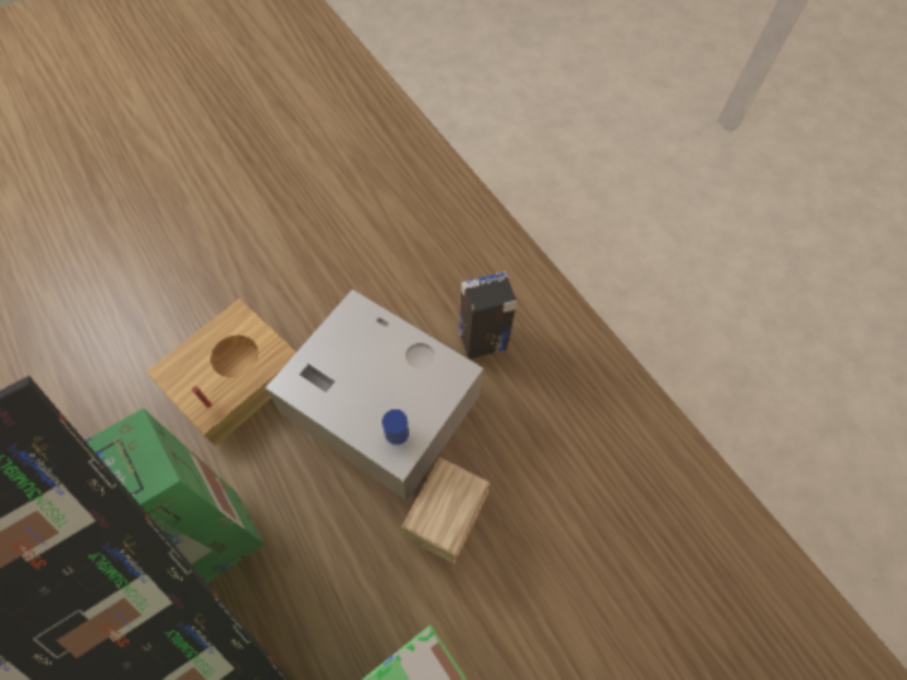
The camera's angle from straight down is 28°.
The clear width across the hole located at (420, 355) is 1.9 centimeters.
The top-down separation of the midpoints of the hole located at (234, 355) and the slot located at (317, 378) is 6.8 centimeters.
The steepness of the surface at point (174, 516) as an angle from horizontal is 90°.
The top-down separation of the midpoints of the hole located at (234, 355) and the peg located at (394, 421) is 13.0 centimeters.
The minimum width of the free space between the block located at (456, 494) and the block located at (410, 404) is 0.7 centimeters.
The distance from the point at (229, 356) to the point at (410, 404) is 14.5 centimeters.
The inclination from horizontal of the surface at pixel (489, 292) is 0°.
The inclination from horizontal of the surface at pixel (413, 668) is 0°.
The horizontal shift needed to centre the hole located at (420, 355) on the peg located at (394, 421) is 5.4 centimeters.
